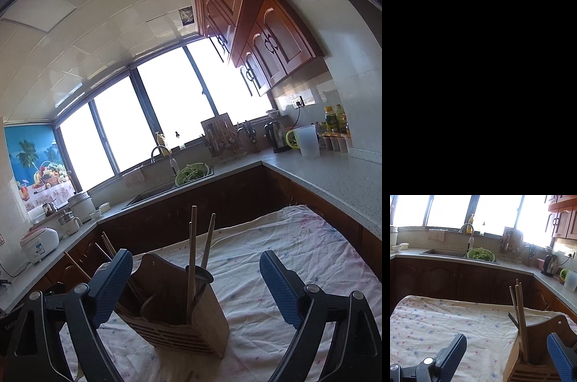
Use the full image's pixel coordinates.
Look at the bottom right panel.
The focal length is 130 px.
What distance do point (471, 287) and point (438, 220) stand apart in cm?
122.5

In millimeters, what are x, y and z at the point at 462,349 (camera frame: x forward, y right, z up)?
(101, -19, -50)

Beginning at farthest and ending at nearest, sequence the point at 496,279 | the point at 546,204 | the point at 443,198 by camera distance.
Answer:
the point at 443,198
the point at 546,204
the point at 496,279

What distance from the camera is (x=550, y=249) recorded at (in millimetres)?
1733

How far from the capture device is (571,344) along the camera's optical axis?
0.695 feet

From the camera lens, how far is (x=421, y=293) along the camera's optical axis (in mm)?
1259

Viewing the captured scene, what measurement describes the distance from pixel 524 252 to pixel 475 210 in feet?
3.023

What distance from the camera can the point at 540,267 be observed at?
1557 millimetres

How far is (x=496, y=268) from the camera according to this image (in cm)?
121.0

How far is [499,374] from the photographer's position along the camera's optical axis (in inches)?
10.51

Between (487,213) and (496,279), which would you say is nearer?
(496,279)

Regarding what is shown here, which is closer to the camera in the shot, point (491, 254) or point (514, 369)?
point (514, 369)

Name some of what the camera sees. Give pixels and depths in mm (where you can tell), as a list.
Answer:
- wooden utensil holder [533,365]
- green colander [481,255]: 1416 mm
- L-shaped grey counter [565,292]
- white jug [571,284]: 910 mm
- flower-print cloth [431,331]: 370 mm
- kettle [549,265]: 1258 mm

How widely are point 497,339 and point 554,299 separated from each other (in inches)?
25.46

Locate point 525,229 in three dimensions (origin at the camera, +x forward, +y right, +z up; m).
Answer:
(1.759, 0.596, 0.887)

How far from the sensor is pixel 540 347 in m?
0.224

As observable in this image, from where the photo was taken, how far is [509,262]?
150.4cm

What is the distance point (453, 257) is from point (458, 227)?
2.466ft
